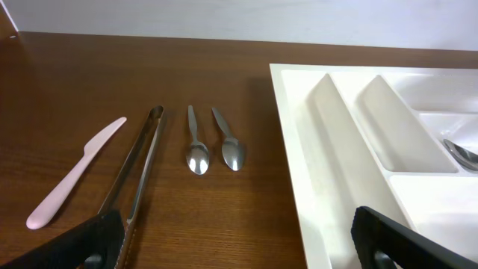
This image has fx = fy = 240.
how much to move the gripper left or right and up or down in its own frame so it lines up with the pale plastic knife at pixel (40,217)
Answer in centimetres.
19.6 to the left, 10.4 down

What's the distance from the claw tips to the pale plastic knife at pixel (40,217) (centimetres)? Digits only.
24.6

